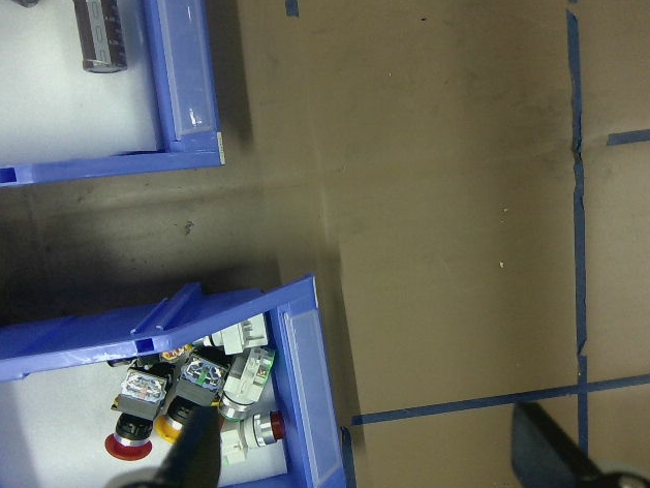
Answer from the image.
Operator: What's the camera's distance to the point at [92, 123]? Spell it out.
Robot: three hundred ninety-three millimetres
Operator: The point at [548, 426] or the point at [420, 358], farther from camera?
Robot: the point at [420, 358]
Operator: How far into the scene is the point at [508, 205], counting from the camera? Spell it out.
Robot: four hundred thirty-five millimetres
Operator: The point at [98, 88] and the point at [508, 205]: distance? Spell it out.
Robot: three hundred sixty-six millimetres
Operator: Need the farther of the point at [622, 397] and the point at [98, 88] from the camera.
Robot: the point at [622, 397]
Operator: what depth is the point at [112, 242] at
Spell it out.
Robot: four hundred twenty-seven millimetres
